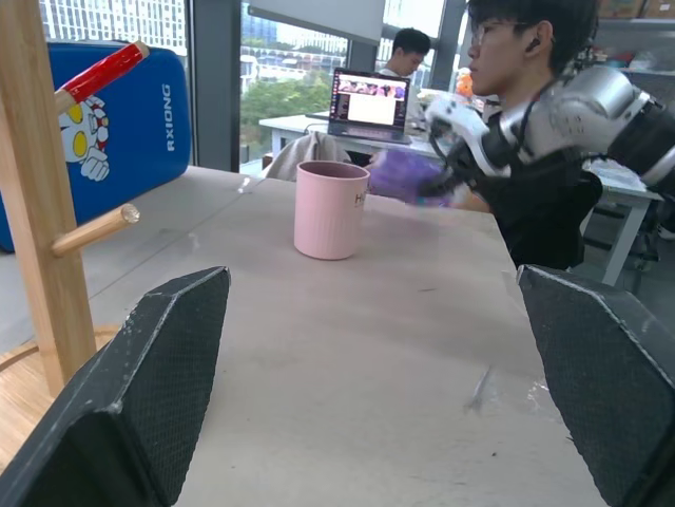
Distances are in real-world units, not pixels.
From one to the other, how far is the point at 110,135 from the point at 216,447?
14.88 inches

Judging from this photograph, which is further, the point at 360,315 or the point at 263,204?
the point at 263,204

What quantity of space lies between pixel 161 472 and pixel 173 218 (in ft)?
1.55

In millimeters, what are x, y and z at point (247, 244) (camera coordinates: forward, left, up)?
(457, 99, 9)

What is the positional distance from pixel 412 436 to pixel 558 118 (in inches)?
12.45

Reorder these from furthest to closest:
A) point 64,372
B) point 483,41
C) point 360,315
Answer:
point 483,41, point 360,315, point 64,372

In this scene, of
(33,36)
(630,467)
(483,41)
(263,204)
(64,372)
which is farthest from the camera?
(483,41)

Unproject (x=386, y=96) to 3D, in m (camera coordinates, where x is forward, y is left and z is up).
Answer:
(1.511, -0.171, 0.563)

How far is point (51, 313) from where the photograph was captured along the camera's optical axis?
19.8cm

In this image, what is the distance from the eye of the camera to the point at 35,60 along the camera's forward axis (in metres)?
0.16

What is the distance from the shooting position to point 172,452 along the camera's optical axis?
6.9cm

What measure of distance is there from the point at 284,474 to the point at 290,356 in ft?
0.31

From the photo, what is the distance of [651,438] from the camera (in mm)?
60

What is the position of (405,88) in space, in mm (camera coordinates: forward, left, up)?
(1503, -238, 590)

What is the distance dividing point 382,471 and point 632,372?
0.19 m

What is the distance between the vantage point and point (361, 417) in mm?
255

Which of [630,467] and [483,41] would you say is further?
[483,41]

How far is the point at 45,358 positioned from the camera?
21.3cm

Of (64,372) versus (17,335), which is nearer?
(64,372)

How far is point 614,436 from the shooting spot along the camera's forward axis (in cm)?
6.8

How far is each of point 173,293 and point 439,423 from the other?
0.748ft

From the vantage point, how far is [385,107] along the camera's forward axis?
5.001ft

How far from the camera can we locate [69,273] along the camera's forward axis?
0.20 m
